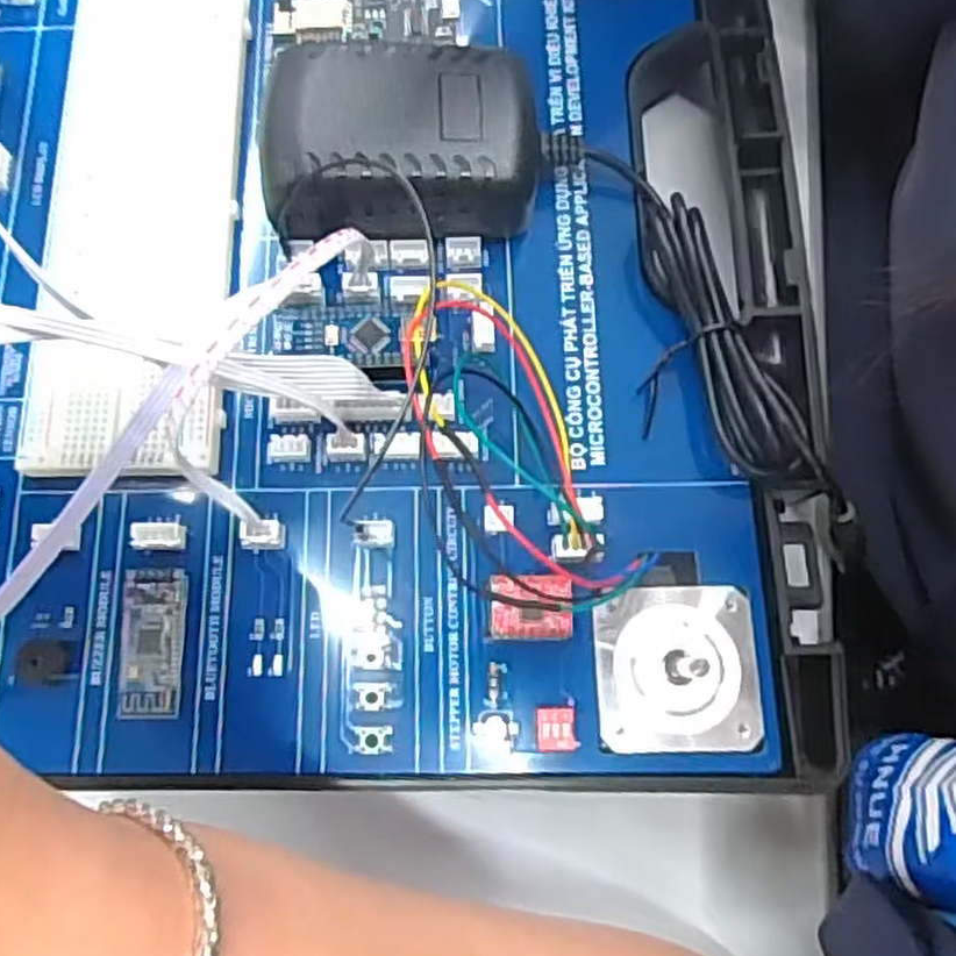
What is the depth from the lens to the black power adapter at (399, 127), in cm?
25.5
